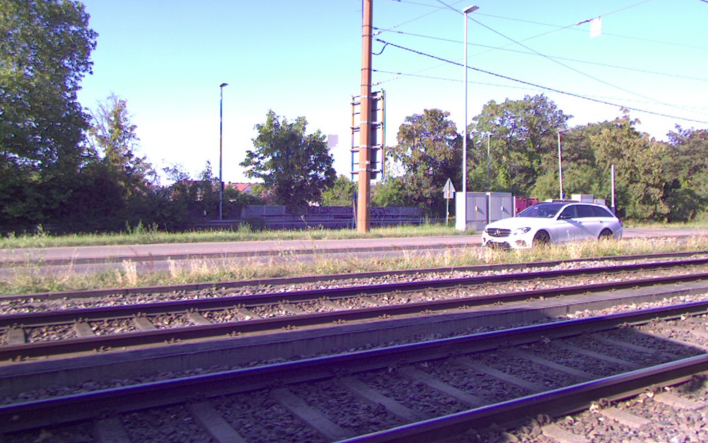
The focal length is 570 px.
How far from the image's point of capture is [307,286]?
27.4 ft

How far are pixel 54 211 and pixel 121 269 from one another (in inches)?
846

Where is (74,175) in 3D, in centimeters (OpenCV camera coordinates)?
(-1443, -224, 2873)

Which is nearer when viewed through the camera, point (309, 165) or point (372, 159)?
point (372, 159)

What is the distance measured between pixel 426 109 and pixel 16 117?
104 feet

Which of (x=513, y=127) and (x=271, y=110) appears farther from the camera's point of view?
(x=513, y=127)

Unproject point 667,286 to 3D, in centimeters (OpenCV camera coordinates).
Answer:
(482, 96, 911)

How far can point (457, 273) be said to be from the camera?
433 inches

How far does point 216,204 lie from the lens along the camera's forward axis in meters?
34.7

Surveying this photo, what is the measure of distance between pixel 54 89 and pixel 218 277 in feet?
73.9

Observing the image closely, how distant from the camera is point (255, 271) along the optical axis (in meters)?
9.45

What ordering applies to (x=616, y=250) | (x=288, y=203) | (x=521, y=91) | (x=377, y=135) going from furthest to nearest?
(x=521, y=91), (x=288, y=203), (x=377, y=135), (x=616, y=250)

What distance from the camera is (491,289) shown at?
367 inches

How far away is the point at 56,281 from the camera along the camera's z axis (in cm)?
794

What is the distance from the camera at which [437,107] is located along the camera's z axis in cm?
4859

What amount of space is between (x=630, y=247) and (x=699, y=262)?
1562 millimetres

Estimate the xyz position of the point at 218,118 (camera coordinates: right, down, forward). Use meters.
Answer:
(-8.25, -6.00, 34.03)

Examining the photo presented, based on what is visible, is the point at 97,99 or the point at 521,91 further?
the point at 521,91

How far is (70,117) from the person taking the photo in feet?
89.4

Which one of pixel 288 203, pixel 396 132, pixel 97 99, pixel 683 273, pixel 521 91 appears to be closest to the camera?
pixel 683 273

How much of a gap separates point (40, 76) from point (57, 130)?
2532 millimetres

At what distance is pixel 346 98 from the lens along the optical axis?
23.9 metres

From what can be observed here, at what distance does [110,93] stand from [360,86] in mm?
27165
